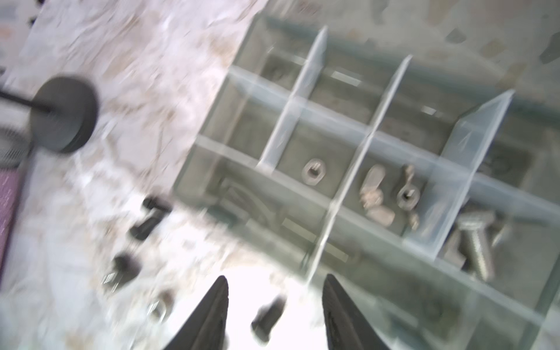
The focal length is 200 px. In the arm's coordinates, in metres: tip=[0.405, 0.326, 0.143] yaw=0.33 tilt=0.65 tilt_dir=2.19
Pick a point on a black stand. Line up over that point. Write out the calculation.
Black stand: pixel (65, 106)
Spot straight below the gripper: (300, 243)
Offset right in the picture ~ -0.332 m
Offset up in the picture ~ 0.164 m
Picture right, in the arm's axes = (cos(yaw), sin(yaw)) = (cos(0.33), sin(0.33)) = (0.946, 0.324)
Picture up, in the arm's axes = (-sin(yaw), cos(yaw)) = (-0.324, 0.946)
Move = offset right * picture right + offset up * picture up = -0.332 * (0.946, 0.324) + 0.164 * (-0.324, 0.946) = (-0.367, 0.048) m
Goal = tip + move = (0.405, 0.326) + (-0.367, 0.048) = (0.038, 0.374) m
Length of the move = sqrt((-0.367)**2 + 0.048**2) = 0.370 m
Lined up already (within 0.02 m)? 0.370 >= 0.02, so no
